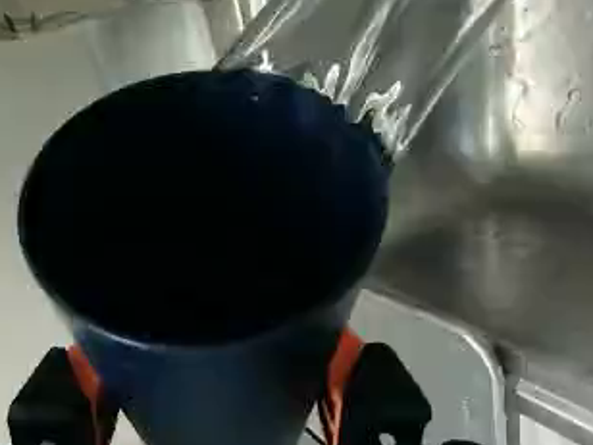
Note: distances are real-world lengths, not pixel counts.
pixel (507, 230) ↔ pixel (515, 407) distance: 6.4 inches
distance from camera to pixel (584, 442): 10.7 inches
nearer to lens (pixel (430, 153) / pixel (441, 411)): pixel (441, 411)
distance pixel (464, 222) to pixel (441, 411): 6.5 inches
